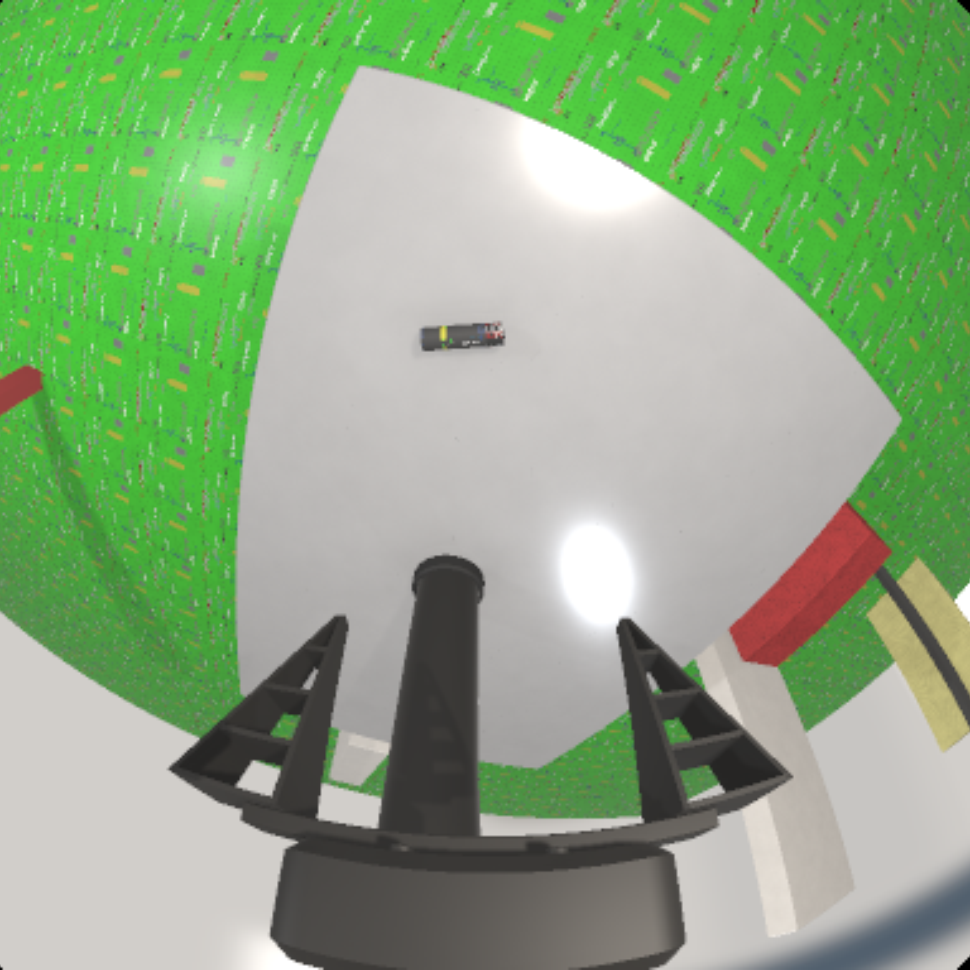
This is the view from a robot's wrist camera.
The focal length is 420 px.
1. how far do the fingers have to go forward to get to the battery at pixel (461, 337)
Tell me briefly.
Roughly 26.3 centimetres ahead of the tips.
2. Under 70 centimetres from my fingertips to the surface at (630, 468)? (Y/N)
Y.
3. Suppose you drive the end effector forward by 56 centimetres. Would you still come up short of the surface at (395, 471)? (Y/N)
N.
